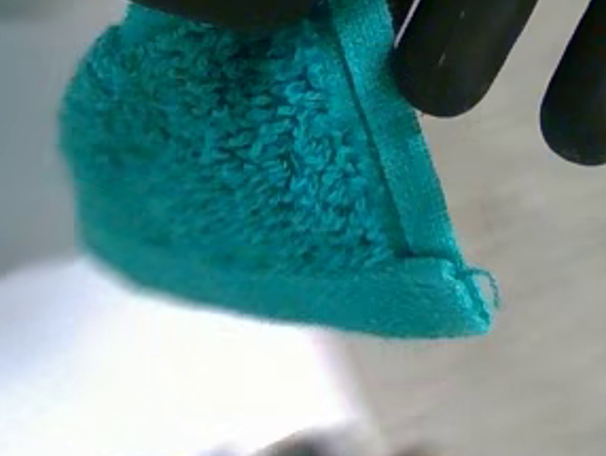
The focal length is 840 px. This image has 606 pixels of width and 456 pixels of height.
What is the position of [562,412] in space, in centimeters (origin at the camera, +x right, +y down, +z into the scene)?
(19.5, 13.7, 63.6)

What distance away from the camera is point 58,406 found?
1.242ft

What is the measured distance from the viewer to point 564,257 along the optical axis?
60.9 centimetres

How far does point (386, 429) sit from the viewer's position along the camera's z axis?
680 mm

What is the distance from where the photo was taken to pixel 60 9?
48.9cm

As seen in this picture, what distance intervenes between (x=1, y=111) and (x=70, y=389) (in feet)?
0.448

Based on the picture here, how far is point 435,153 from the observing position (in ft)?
2.027

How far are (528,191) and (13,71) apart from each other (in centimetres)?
36.4

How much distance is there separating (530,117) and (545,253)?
101mm

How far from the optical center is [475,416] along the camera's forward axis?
25.84 inches

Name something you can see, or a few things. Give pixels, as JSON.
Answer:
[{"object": "towel", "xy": [261, 168]}]

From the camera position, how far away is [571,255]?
607 mm

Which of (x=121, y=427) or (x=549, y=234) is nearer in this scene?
(x=121, y=427)

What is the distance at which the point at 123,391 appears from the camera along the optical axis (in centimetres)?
42.6

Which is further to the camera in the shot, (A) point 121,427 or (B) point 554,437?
(B) point 554,437

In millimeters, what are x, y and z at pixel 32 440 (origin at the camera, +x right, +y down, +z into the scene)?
(-110, 86, 358)

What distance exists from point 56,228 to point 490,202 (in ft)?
1.071
